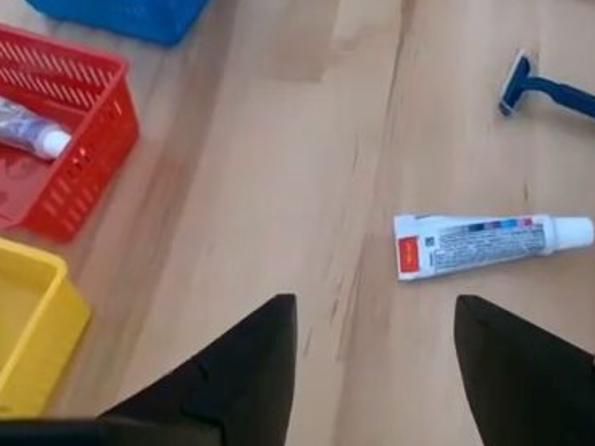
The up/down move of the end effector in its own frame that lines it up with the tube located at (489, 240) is 0.040 meters down.
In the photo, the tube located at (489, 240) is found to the right of the gripper.
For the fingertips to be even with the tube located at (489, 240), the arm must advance 0.155 meters.
